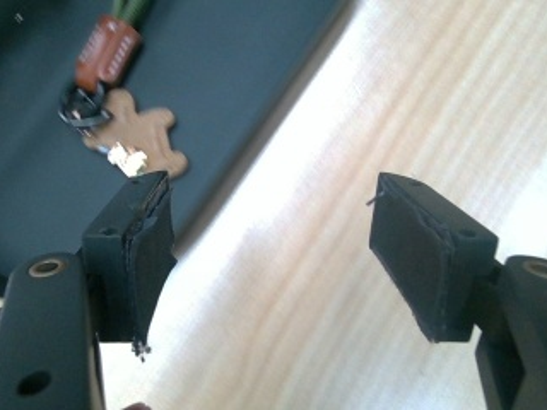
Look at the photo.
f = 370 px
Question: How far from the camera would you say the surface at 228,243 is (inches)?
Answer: Approximately 7.5 inches.

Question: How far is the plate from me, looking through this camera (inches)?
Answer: I don't see any plate in this image.

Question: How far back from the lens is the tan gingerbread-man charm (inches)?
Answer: Approximately 7.6 inches.

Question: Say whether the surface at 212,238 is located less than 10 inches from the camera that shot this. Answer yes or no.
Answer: Yes.

